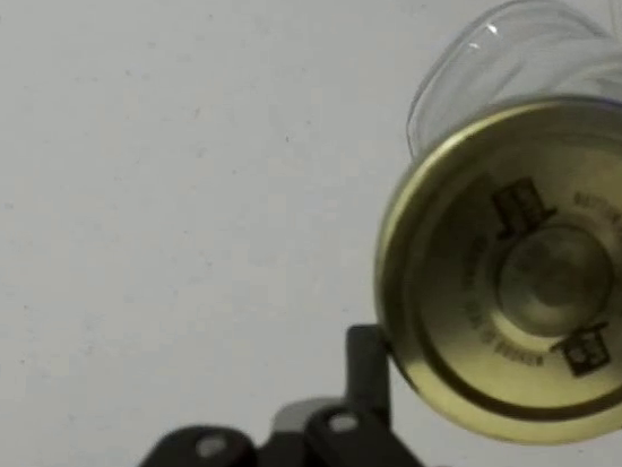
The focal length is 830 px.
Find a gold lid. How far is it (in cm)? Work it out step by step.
Pixel: (553, 266)
Edge pixels: (555, 97), (555, 441)
Size in the image = 441 - 97 = 344 px
True size ≈ 6.5 cm
Distance = focal length * true size / size in the image = 830 * 6.5 / 344 = 15.7 cm
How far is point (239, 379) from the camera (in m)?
0.378
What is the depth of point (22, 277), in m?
0.351
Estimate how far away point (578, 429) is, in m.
0.160
